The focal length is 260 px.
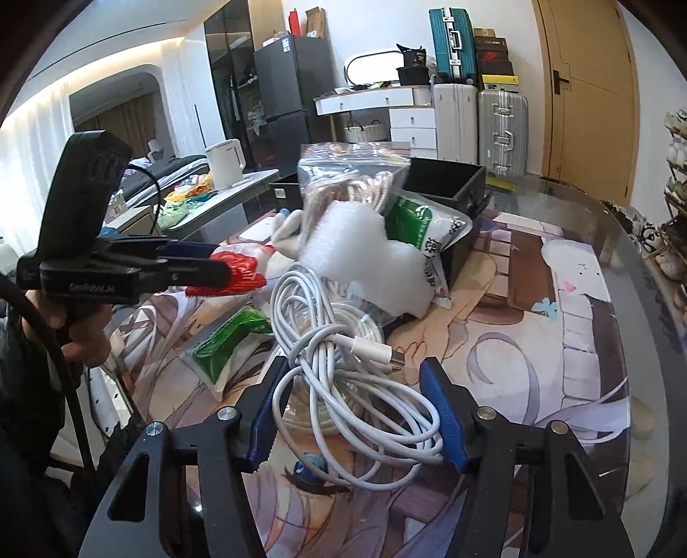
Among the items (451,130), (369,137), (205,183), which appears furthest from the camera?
(369,137)

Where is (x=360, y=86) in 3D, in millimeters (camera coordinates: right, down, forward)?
(28, -1676, 1605)

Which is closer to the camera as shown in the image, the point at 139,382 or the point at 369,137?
the point at 139,382

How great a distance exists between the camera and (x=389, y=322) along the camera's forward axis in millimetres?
166

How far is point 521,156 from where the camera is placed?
1309 millimetres

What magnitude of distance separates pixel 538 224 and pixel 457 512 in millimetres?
324

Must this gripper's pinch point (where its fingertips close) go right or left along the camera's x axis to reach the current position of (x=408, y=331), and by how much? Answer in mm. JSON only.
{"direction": "right", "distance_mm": 33}

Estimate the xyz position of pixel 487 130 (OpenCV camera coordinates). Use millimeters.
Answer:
(871, -1107, 1327)

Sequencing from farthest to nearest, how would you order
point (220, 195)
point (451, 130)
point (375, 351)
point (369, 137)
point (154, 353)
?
1. point (369, 137)
2. point (451, 130)
3. point (220, 195)
4. point (154, 353)
5. point (375, 351)

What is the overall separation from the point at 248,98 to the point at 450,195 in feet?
9.62

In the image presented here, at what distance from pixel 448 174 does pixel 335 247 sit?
178mm

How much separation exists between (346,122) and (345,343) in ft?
8.29

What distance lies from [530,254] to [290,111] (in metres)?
2.43

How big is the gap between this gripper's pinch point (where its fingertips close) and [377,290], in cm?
4.4

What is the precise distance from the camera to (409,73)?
1341mm

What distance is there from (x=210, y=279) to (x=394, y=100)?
1.99 m

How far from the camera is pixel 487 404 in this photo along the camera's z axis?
12.1 centimetres

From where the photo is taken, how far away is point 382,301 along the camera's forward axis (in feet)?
0.49

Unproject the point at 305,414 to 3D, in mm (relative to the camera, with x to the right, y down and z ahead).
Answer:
(-25, 58, 119)

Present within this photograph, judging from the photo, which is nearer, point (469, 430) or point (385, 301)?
point (469, 430)

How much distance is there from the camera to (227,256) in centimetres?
18.0

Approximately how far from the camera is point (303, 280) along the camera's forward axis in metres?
0.14

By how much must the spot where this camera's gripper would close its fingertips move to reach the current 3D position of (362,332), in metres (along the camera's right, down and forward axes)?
(0.002, -0.018, 0.006)

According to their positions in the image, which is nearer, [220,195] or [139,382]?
[139,382]

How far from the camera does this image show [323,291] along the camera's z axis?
130 millimetres

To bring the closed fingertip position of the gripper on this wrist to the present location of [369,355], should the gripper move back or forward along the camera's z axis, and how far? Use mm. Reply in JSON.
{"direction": "back", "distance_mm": 22}

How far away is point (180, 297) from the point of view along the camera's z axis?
0.23 metres
